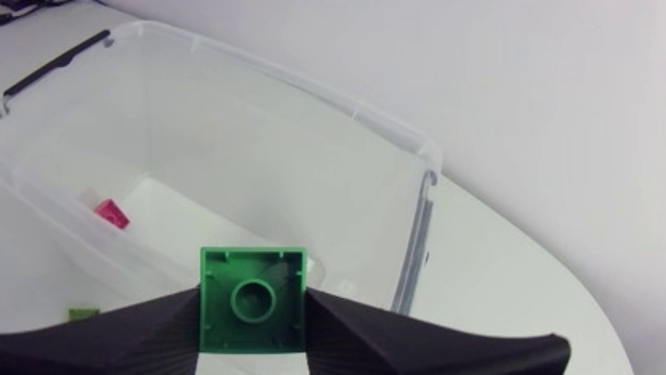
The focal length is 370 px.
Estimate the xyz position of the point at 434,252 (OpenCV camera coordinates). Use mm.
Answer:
(128, 78, 436)

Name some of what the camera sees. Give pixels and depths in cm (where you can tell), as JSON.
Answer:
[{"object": "pink brick", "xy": [109, 213]}, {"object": "green brick", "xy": [252, 294], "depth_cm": 9.5}, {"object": "open tub", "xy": [64, 173], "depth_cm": 23.5}]

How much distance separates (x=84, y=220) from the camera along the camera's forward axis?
14.5 centimetres

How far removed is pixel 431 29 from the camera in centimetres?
43.5

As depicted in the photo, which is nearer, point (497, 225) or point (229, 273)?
point (229, 273)

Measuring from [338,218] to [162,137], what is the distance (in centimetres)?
18.2

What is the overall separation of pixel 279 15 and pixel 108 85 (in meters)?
0.33

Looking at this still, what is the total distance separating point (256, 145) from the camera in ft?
0.96

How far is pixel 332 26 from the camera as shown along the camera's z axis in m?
0.49

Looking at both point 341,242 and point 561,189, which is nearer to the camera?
point 341,242

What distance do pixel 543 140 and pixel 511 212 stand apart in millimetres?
136

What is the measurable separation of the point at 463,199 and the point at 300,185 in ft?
1.03

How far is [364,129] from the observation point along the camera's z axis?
26.3 cm

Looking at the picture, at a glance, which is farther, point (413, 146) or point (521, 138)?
point (521, 138)

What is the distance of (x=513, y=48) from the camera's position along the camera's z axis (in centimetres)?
40.1

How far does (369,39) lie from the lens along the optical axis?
0.48 m

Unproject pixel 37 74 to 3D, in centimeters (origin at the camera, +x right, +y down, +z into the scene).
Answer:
(-19.7, -8.3, 18.1)

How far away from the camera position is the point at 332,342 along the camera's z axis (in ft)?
0.24
